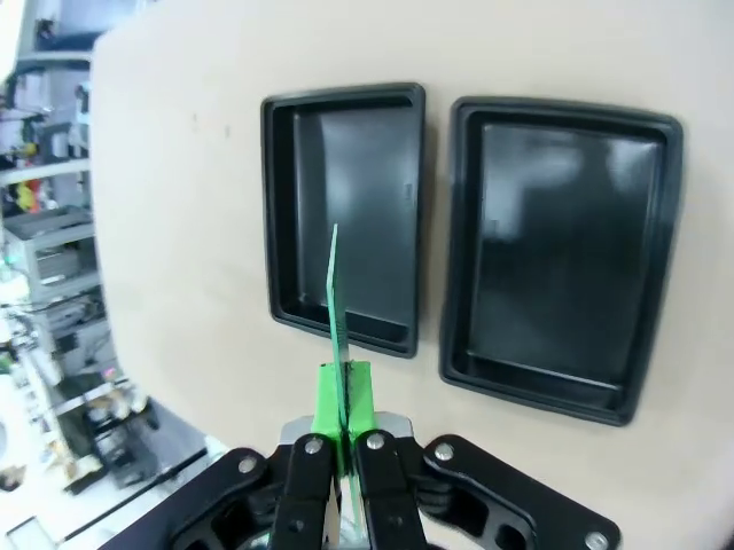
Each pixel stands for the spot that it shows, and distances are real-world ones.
The distance of the spot at pixel (693, 319) from the spot at pixel (155, 303) is about 0.588 metres.
The vector from the spot at pixel (24, 155) to the spot at pixel (404, 266) has a length of 2.806 metres.
Relative to the camera, the spot at pixel (404, 266) is deeper than the spot at pixel (693, 319) by 0.100 metres.
